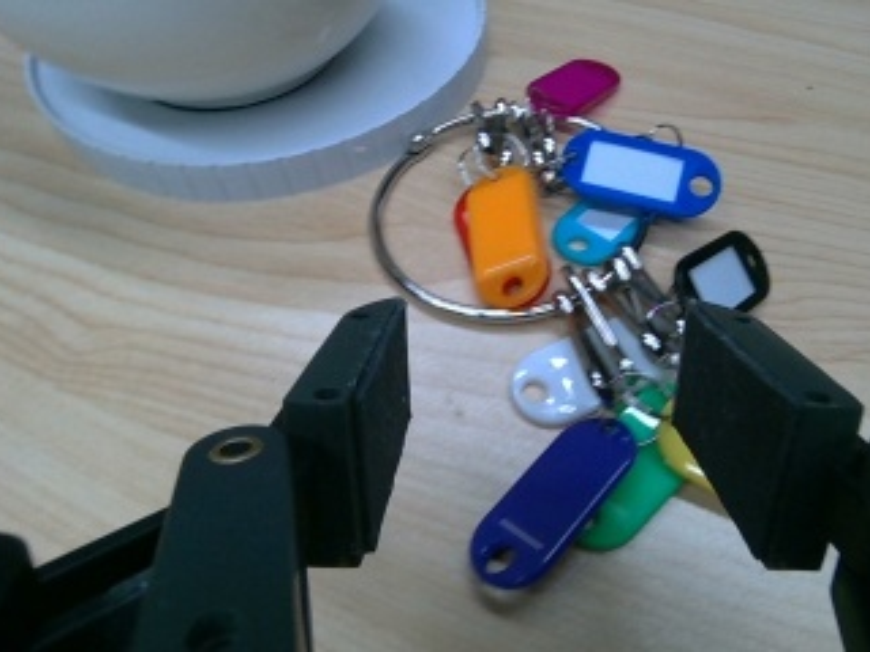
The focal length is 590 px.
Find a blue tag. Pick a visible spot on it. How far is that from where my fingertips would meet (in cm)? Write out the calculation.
Where the fingertips would meet: at (543, 360), depth ~ 11.2 cm
Blue tag: at (531, 525), depth ~ 12.7 cm
Forward = object depth - fingertip depth = 12.7 - 11.2 = 1.5 cm
Right of the fingertips ~ -0.1 cm
Down from the fingertips ~ 3.6 cm
Straight-line distance = sqrt(forward**2 + right**2 + down**2) = sqrt(1.5**2 + (-0.1)**2 + 3.6**2) = 3.9 cm
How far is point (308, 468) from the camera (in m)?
0.071
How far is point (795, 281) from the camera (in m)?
0.173
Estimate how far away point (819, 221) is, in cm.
18.5
